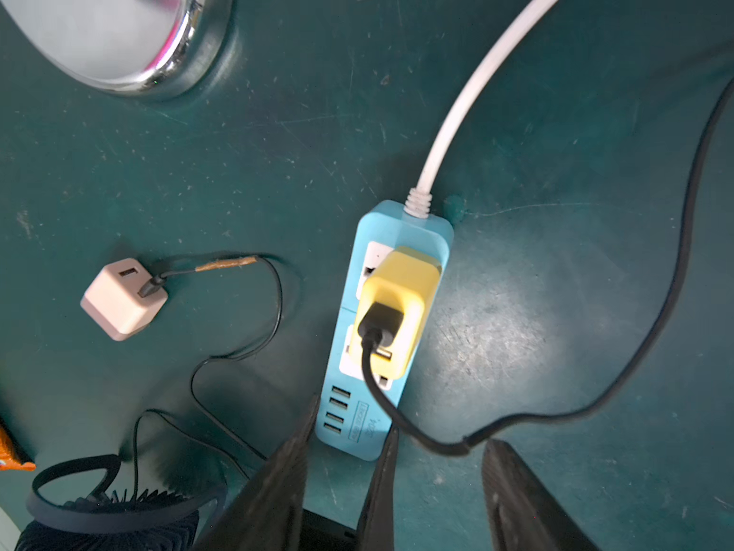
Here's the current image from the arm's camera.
Prompt: If objects were handed over in order from the top of the image to the bottom, which of the dark desk fan or the yellow adapter @ (406, 292) would be handed over last? Answer in JSON.
Response: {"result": "the dark desk fan"}

Prompt: In a coordinate system for this image where y increases upward, would the dark desk fan get a lower y value than the pink adapter @ (122, 299)? Answer in JSON.
Response: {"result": "yes"}

Prompt: Comparing closeness to the camera, which of these claims is accurate: the light-blue power strip is nearer or the pink adapter @ (122, 299) is nearer? Answer in JSON.
Response: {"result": "the light-blue power strip is nearer"}

Prompt: If the camera focused exactly on the dark desk fan, would the yellow adapter @ (406, 292) be blurred because it lies behind the focus or in front of the focus? Answer in JSON.
Response: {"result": "in front of the focus"}

Prompt: If I push the dark desk fan from its right side, will it move away from the centre or toward the centre of the photo? Answer in JSON.
Response: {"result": "away from the centre"}

Prompt: Suppose the right side of the image were blacked out. Would the dark desk fan be hidden? Answer in JSON.
Response: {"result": "no"}

